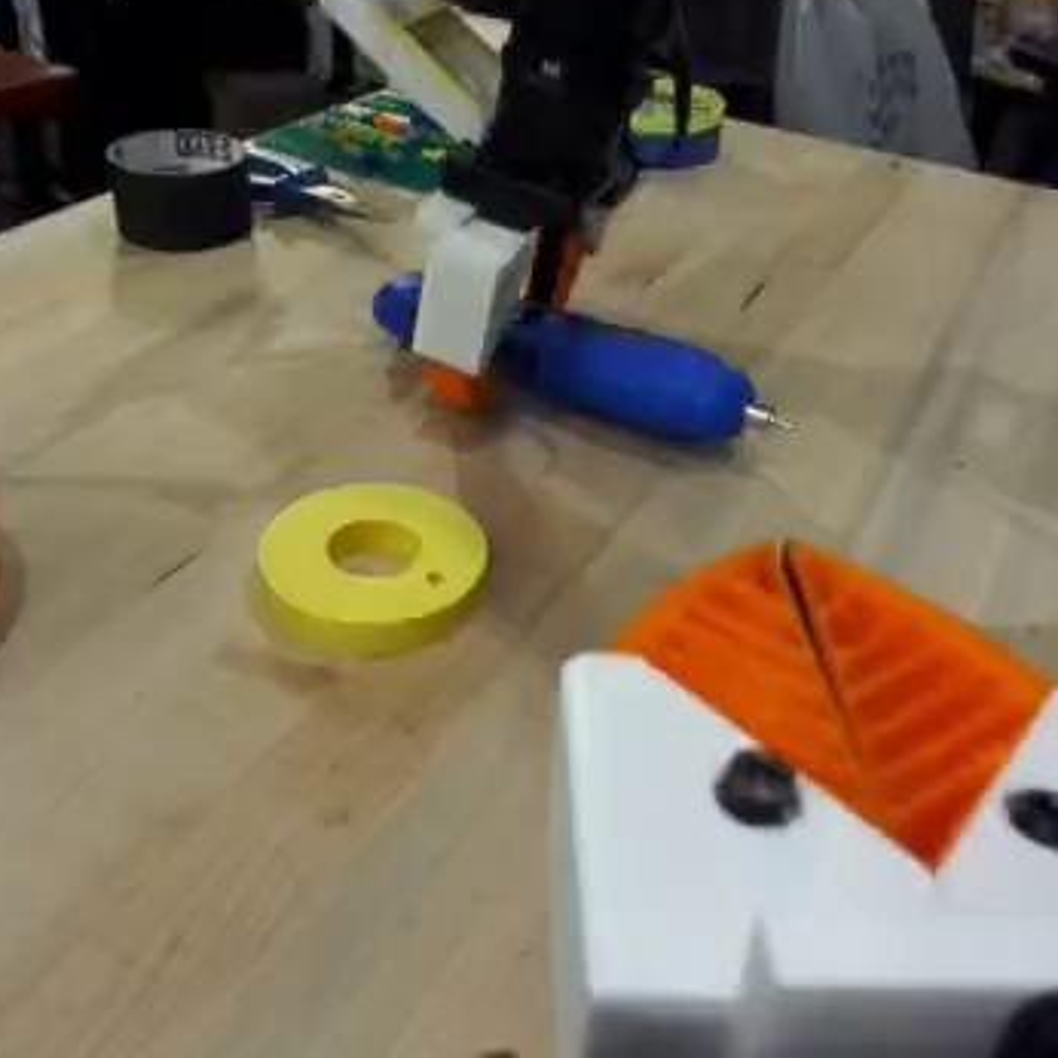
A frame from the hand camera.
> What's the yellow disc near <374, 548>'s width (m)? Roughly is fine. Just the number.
0.08
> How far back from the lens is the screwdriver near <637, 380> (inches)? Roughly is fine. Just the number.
20
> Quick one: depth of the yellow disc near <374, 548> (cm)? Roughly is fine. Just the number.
45
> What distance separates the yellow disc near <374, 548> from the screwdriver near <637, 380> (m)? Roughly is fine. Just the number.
0.15
